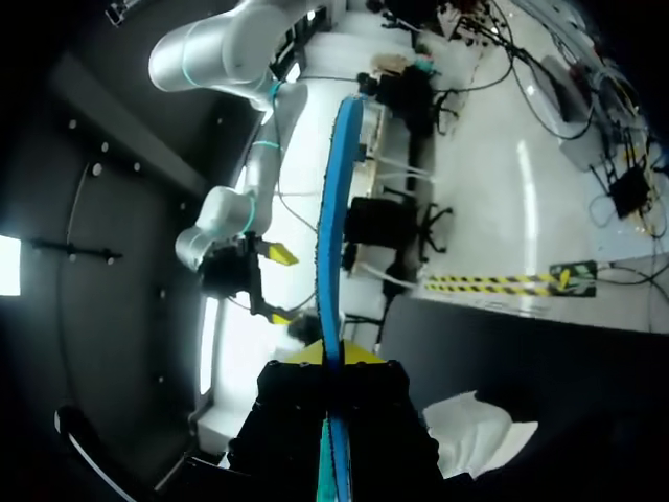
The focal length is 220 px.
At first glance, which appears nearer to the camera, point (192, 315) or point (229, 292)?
point (229, 292)

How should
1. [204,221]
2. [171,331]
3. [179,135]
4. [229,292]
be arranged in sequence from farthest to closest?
[171,331] > [179,135] > [204,221] > [229,292]

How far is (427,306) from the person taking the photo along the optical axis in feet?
1.559

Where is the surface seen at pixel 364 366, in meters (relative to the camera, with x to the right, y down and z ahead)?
(0.012, 0.049, 0.090)

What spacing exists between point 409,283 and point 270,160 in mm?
2229

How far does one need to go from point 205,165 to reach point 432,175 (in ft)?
10.708

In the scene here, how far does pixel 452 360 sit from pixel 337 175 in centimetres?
36.0

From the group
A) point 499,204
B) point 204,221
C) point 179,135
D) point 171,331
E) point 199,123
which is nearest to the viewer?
point 204,221

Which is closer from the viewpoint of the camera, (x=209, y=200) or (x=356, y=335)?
(x=209, y=200)

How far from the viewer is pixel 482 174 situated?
137.1 centimetres

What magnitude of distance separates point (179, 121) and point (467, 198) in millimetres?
3450

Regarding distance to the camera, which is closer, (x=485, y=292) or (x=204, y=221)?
(x=204, y=221)

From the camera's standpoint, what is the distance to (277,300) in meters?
3.005

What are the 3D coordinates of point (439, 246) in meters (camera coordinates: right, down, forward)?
(1.007, -0.109, 1.996)

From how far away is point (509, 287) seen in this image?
0.941 meters

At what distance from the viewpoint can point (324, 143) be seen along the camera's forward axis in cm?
323.3

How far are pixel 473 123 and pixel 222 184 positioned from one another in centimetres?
330.0

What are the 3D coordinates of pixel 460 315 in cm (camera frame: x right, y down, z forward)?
(21.3, 10.0, 32.8)

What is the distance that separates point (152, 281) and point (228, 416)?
2.537 meters

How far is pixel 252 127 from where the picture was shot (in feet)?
9.641

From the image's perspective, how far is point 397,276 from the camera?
105.63 inches

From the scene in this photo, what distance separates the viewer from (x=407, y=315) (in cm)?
58.3

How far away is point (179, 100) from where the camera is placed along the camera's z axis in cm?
174.4
